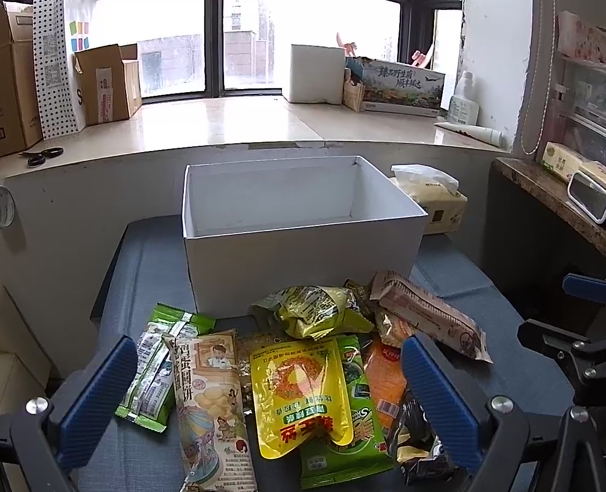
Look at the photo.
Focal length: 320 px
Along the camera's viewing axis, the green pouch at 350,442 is 0.22 m out.
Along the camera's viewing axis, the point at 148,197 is 0.53 m out.
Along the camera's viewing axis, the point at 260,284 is 0.36 m out.
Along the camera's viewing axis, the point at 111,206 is 0.51 m out.
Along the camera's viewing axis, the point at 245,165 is 0.48 m out.
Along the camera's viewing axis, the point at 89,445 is 0.06 m out.
